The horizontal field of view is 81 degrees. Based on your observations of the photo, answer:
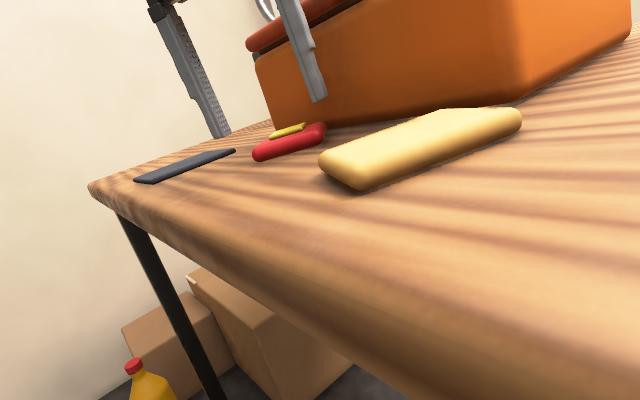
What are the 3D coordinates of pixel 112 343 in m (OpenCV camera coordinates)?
(-0.739, 0.511, 1.329)

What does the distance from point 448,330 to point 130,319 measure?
60.25 inches

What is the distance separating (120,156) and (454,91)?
1.331 meters

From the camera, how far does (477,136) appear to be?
15.0 cm

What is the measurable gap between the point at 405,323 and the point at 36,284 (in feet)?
4.811

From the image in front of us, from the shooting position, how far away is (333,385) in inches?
41.19

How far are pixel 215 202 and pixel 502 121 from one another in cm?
15.0

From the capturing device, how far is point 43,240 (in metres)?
1.194

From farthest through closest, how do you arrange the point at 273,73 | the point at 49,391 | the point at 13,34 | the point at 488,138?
the point at 49,391
the point at 13,34
the point at 273,73
the point at 488,138

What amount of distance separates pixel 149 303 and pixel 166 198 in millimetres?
1293

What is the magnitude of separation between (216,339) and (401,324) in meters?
1.259

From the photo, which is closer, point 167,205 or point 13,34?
point 167,205

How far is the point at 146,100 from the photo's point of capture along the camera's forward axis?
134.3cm

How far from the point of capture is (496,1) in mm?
195

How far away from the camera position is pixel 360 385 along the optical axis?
3.337 feet

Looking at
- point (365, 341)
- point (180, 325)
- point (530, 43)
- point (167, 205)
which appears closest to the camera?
point (365, 341)

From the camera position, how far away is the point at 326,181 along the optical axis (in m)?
0.181

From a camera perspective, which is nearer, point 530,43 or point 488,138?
point 488,138

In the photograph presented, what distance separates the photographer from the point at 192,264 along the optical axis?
147.8cm

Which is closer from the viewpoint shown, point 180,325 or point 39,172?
point 180,325

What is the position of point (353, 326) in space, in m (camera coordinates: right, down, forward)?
(0.008, 0.031, 0.092)

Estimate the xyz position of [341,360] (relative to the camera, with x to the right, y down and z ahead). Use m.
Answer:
(0.061, 0.457, 1.063)

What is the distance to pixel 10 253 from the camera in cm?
114.8
